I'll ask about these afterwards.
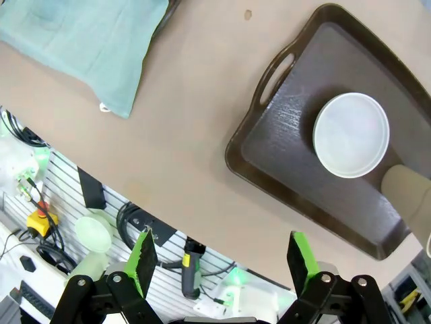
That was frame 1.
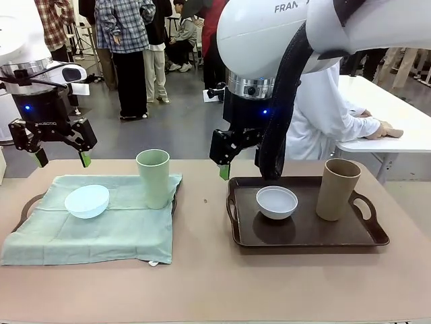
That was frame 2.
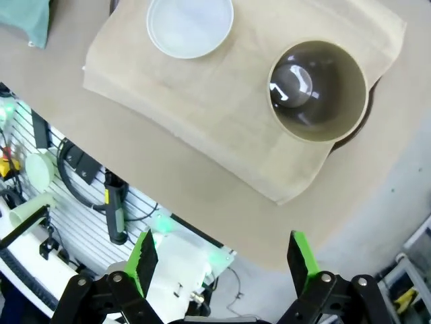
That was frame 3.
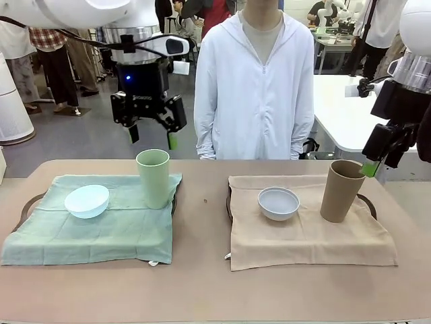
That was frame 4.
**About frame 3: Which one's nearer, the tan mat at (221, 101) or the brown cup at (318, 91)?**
The brown cup.

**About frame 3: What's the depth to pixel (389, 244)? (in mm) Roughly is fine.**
Roughly 1371 millimetres.

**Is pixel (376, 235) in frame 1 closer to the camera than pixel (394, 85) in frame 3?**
No.

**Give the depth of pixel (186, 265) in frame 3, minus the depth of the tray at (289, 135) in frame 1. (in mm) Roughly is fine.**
207 millimetres.

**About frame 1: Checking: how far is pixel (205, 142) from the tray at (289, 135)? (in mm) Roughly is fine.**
Roughly 124 millimetres.

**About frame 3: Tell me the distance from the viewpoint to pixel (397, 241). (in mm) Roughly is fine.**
Roughly 1355 millimetres.

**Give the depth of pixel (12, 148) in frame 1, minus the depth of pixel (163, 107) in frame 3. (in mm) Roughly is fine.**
115 millimetres.

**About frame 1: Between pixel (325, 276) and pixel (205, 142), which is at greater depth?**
Pixel (205, 142).

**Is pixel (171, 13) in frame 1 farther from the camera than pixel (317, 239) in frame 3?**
No.

